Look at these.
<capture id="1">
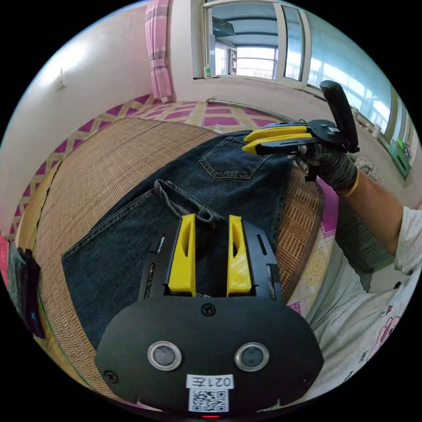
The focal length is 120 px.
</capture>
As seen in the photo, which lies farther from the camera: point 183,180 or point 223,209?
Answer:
The farther one is point 183,180.
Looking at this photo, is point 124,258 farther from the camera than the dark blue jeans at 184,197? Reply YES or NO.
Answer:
NO
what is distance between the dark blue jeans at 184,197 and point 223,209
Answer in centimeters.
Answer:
About 6.7 centimetres, straight-line.
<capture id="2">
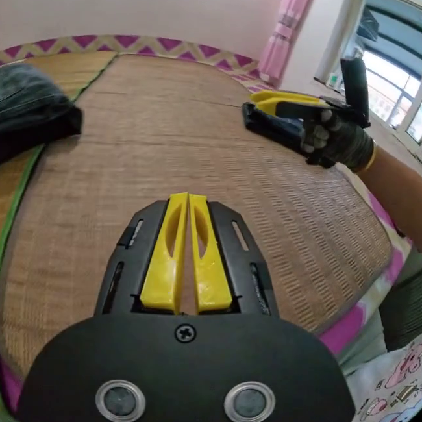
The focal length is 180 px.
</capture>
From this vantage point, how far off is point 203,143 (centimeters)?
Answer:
Close to 44.0 centimetres.
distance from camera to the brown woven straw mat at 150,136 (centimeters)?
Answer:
I'd say 39.5 centimetres.
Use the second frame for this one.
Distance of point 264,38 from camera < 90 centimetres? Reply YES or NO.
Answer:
NO
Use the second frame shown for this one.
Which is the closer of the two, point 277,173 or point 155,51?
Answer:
Point 277,173.
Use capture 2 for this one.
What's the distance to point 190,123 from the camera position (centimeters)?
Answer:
Close to 48.9 centimetres.
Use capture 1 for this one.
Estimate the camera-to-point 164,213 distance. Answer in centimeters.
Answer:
Depth: 19.5 centimetres.
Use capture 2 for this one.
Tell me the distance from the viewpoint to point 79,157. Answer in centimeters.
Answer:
It's roughly 28.7 centimetres from the lens.
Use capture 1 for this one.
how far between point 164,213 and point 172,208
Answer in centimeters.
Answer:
Best guess: 1.7 centimetres.
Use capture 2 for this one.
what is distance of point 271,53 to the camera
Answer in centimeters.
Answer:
Its depth is about 133.8 centimetres.
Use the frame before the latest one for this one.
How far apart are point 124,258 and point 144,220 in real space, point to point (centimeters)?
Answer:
It's about 6.9 centimetres.
